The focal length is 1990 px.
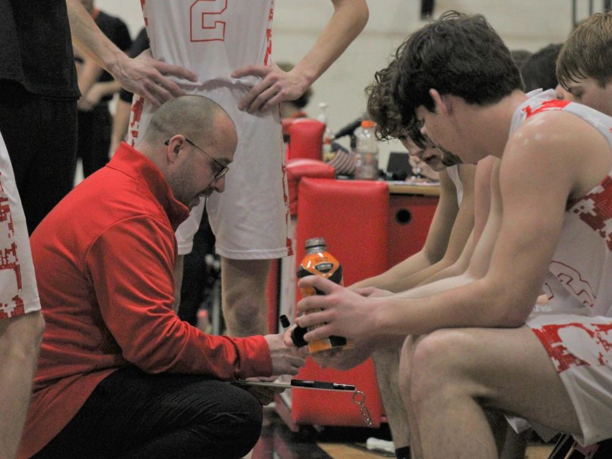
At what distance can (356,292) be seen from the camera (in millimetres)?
4109

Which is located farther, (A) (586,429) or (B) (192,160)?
(B) (192,160)

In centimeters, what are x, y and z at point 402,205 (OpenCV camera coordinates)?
(34, -9, 696)

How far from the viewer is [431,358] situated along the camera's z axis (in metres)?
3.48

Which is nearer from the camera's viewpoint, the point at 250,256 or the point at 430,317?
the point at 430,317

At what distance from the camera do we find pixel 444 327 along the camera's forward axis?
3.62 metres

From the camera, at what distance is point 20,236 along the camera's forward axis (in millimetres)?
3884

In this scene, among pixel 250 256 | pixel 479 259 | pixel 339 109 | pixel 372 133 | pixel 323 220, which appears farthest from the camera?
pixel 339 109

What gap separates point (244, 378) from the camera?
4.44 m

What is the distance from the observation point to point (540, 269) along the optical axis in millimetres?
3446

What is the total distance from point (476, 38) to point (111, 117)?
9.00 metres

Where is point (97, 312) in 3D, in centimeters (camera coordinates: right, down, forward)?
(-44, 17, 419)

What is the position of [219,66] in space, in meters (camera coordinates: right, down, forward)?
(-0.23, -0.43, 5.29)

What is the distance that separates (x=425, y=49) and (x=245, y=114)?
152cm

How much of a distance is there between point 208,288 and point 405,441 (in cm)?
658

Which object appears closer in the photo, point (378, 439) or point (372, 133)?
point (378, 439)

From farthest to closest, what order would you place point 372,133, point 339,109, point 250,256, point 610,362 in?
point 339,109, point 372,133, point 250,256, point 610,362

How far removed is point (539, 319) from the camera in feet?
12.1

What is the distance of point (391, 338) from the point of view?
168 inches

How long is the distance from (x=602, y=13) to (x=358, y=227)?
2.12 metres

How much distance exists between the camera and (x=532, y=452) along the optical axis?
6.61 m

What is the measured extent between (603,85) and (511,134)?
105 cm

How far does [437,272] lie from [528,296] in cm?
155
